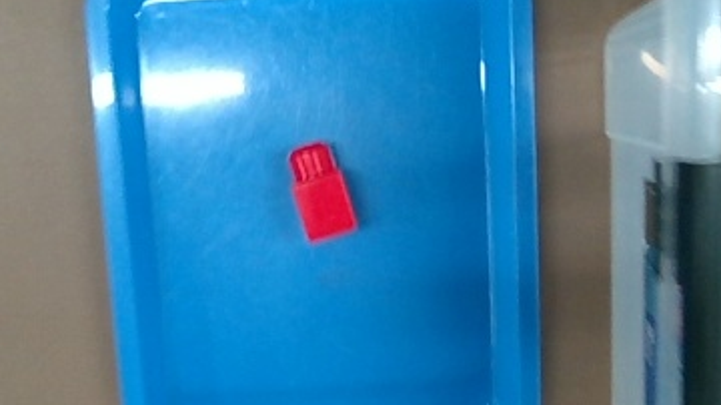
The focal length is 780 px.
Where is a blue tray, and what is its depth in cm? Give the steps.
Pixel: (371, 349)
Endpoints: (104, 220), (536, 195)
Size in the image = √((536 - 104)² + (220 - 195)²) = 433 px
Real size ≈ 26.7 cm
Depth = focal length × real size / size in the image = 780 × 26.7 / 433 = 48.1 cm
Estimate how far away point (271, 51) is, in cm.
48.8
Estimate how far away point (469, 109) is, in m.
0.493
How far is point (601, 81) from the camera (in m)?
0.491
